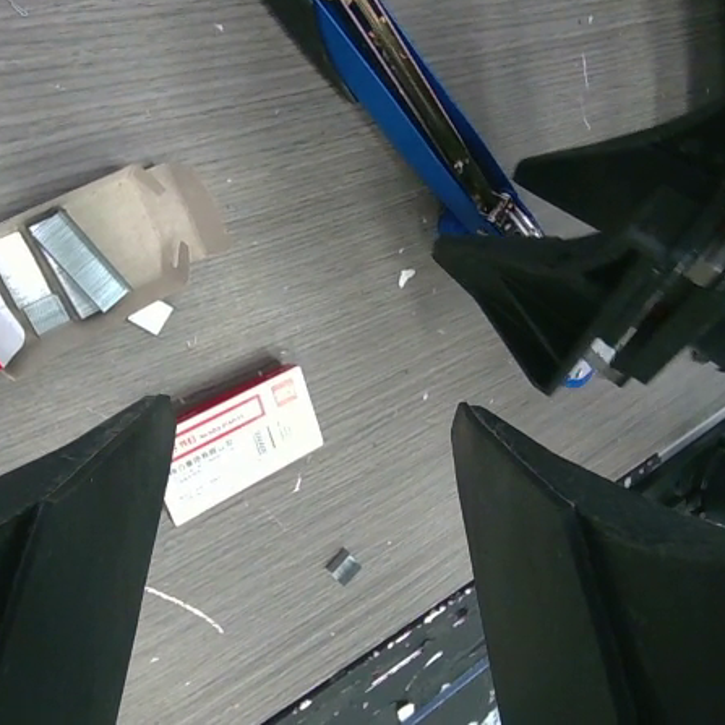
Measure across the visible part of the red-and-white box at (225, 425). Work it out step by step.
Physical size: about 4.2 cm
Edges: (204, 388), (256, 481)
Apparent size = sqrt((256 - 204)^2 + (481 - 388)^2) = 107 px
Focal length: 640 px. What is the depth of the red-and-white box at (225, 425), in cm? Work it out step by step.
Distance = focal length * physical size / apparent size = 640 * 4.2 / 107 = 25.1 cm
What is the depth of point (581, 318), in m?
0.23
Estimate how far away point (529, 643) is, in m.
0.10
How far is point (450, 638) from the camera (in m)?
0.37
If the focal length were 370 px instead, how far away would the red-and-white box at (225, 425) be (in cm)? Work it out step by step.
Distance = focal length * physical size / apparent size = 370 * 4.2 / 107 = 14.5 cm
